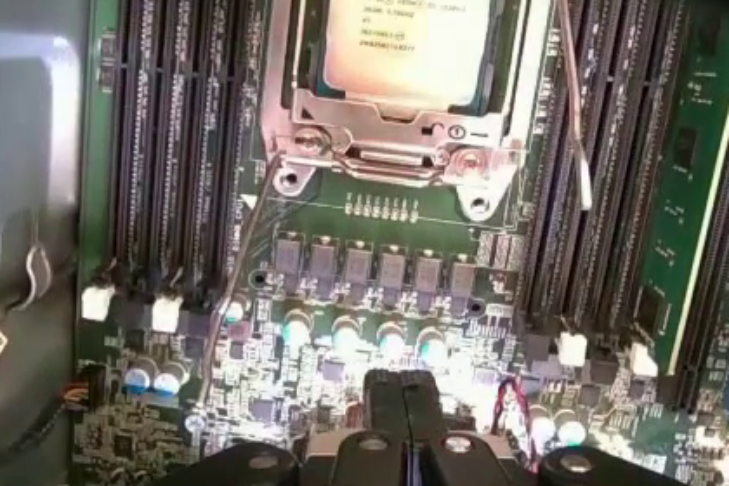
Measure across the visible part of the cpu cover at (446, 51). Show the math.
Real span ≈ 7.7 cm
Edge pixels: (273, 27), (544, 65)
Span in pixels = sqrt((544 - 273)^2 + (65 - 27)^2) = 274 px
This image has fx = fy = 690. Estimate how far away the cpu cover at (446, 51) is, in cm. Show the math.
Depth = focal length * real span / span in pixels = 690 * 7.7 / 274 = 19.4 cm
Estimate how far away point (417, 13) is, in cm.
18.6
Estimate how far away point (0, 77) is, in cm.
16.6
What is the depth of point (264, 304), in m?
0.210
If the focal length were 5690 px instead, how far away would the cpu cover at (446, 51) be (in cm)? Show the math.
Depth = focal length * real span / span in pixels = 5690 * 7.7 / 274 = 159.9 cm
